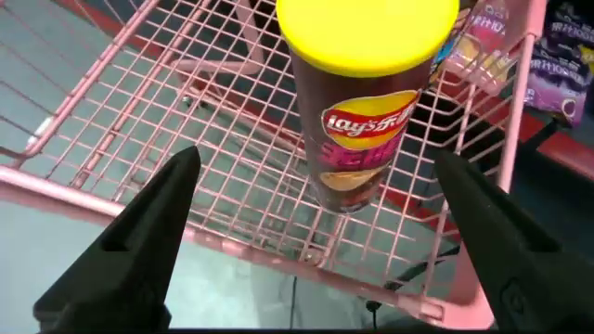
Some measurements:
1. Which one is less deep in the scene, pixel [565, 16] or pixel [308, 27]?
Looks like pixel [308, 27].
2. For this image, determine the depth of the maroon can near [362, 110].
The camera is 135 mm from the maroon can near [362, 110].
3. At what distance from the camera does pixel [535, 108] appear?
I'd estimate 468 mm.
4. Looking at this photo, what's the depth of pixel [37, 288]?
768 mm or so.
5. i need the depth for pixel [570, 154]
Around 483 mm.
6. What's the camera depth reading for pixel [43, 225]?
The camera is 815 mm from pixel [43, 225].
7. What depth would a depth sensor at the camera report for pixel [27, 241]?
Its depth is about 801 mm.
